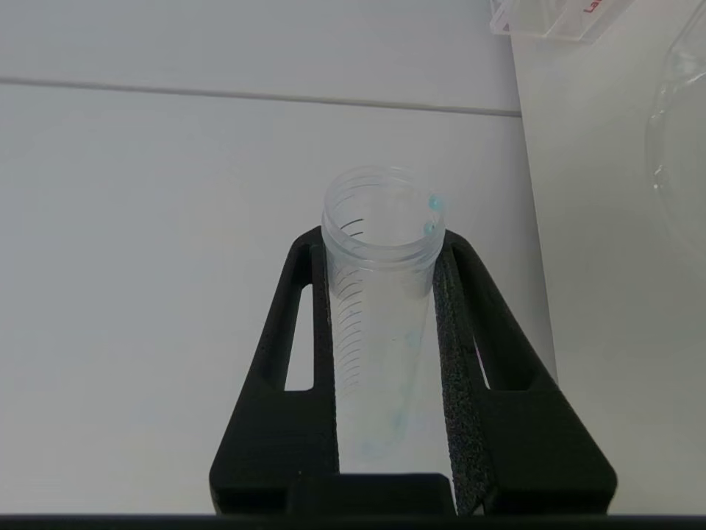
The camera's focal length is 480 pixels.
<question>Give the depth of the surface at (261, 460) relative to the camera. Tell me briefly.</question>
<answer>From the lens, the surface at (261, 460) is about 0.069 m away.</answer>
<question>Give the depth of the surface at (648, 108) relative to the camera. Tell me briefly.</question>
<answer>From the lens, the surface at (648, 108) is about 0.294 m away.</answer>
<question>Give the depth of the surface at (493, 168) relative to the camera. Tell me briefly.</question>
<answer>From the lens, the surface at (493, 168) is about 0.422 m away.</answer>
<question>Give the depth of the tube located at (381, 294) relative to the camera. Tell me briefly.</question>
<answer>From the lens, the tube located at (381, 294) is about 0.121 m away.</answer>
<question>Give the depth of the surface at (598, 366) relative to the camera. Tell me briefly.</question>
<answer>From the lens, the surface at (598, 366) is about 0.342 m away.</answer>
